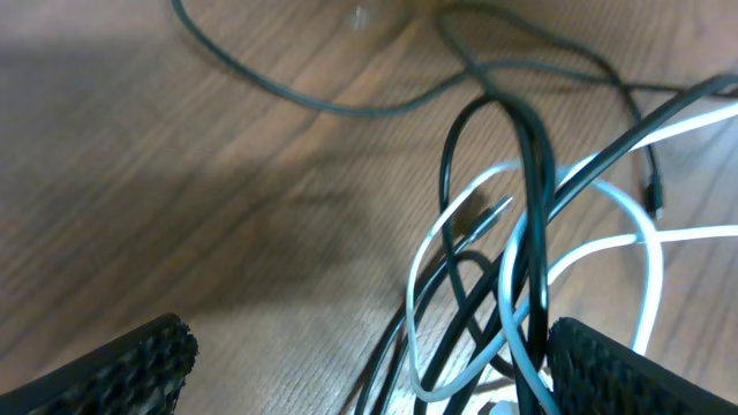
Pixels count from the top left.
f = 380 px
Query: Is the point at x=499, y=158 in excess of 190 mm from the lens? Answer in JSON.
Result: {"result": true}
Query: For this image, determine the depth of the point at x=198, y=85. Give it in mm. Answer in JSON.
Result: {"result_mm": 223}
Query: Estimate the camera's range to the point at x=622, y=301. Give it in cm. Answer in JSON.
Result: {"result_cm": 23.8}
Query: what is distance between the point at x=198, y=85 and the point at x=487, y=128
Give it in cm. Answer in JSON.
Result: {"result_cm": 18.4}
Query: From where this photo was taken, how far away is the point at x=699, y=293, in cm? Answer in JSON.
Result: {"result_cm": 24.9}
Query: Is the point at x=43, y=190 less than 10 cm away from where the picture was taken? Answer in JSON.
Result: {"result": false}
